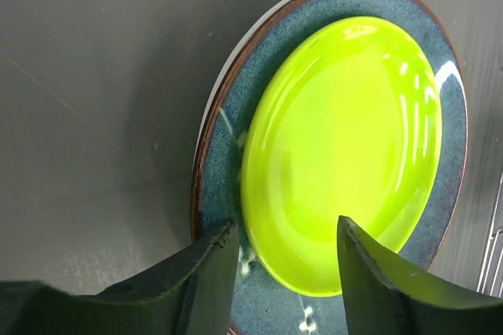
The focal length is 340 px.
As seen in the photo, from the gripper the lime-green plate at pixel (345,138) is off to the right.
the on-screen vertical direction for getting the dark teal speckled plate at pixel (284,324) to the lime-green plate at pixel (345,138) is up
